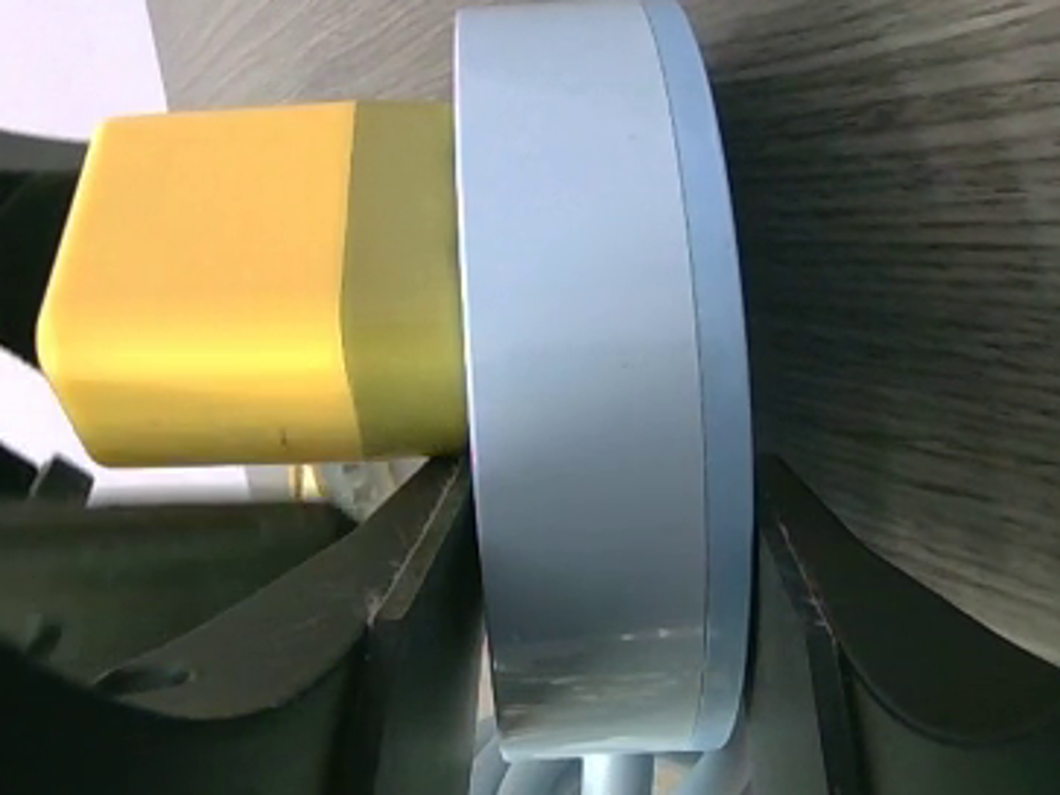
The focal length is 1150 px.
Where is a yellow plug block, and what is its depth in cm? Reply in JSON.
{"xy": [255, 282], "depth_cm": 12.3}
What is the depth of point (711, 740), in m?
0.132
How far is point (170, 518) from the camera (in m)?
0.121
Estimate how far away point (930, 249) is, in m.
0.143
